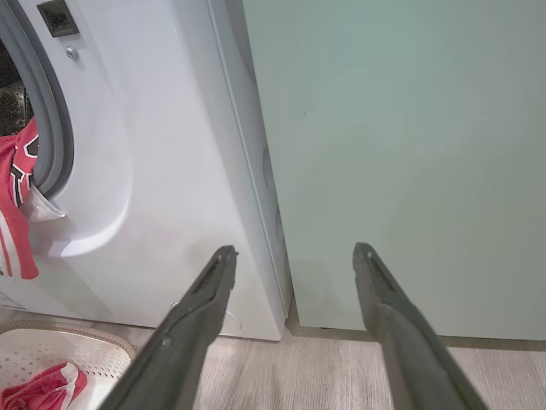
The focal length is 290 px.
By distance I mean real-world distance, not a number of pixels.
The distance separating pixel x=38, y=253 and pixel x=493, y=245 is roughly 54.9 cm.
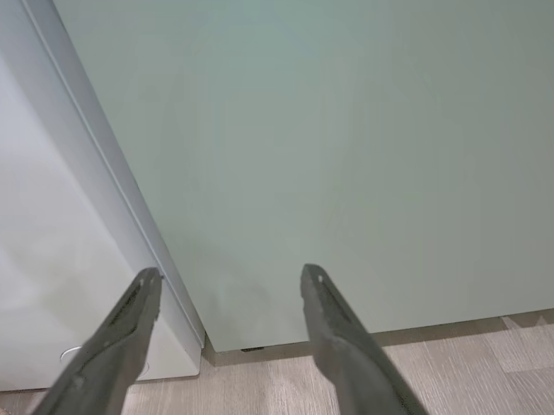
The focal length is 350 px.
The distance separating pixel x=342, y=115 and pixel x=257, y=288 is roughly 18.7 cm.
